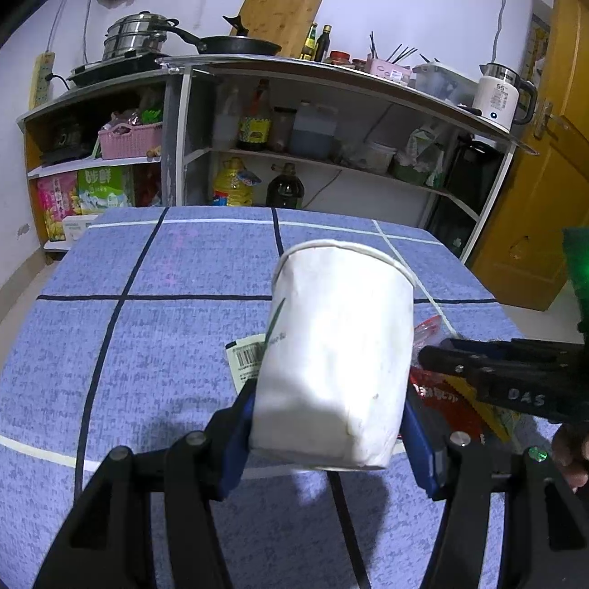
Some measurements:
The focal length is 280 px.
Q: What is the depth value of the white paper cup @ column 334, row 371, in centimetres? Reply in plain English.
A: From the lens, the white paper cup @ column 334, row 371 is about 8.4 cm away.
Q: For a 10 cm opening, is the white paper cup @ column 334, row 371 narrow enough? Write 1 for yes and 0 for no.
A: 1
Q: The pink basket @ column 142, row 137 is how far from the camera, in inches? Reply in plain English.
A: The pink basket @ column 142, row 137 is at a depth of 21.5 in.
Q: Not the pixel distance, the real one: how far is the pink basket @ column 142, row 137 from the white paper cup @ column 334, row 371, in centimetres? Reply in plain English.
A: The segment joining the pink basket @ column 142, row 137 and the white paper cup @ column 334, row 371 has a length of 86.5 cm.
